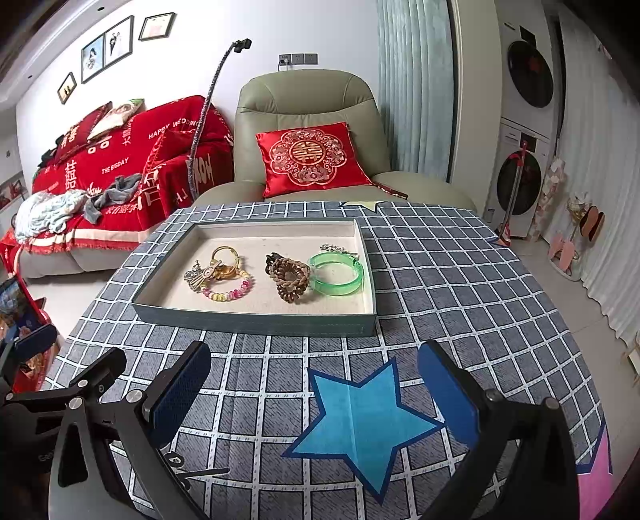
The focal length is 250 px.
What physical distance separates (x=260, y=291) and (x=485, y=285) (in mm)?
322

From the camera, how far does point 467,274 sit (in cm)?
32.3

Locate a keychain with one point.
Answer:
(224, 260)

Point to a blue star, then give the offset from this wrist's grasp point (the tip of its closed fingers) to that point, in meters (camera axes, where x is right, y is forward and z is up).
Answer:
(360, 412), offset (0.039, 0.056, -0.083)

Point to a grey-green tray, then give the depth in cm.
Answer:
[256, 322], 24.1 cm

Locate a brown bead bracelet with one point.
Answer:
(290,278)

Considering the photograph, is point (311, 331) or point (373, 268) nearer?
point (311, 331)

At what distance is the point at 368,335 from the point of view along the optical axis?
0.813ft

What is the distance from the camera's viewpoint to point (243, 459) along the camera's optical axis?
15.1 centimetres

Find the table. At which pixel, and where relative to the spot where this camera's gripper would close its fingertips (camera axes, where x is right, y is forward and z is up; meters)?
(460, 280), offset (0.213, 0.183, 0.026)

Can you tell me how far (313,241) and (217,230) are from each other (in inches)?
6.89

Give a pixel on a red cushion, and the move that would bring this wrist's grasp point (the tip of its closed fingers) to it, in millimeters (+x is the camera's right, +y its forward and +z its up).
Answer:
(308,158), offset (-20, 770, 489)

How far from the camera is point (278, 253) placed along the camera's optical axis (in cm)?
37.5

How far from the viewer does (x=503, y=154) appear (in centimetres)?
107.0

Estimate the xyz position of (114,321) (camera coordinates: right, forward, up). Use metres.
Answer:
(-0.291, 0.267, -0.070)

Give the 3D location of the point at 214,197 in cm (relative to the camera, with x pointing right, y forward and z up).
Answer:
(-33.7, 76.5, 25.8)

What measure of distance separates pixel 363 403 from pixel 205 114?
0.915 m

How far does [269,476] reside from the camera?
0.140 metres

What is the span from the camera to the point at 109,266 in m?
1.051

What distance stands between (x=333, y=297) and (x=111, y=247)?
123.7 centimetres

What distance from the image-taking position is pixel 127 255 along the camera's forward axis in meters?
0.998

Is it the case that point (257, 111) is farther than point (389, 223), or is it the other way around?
point (257, 111)
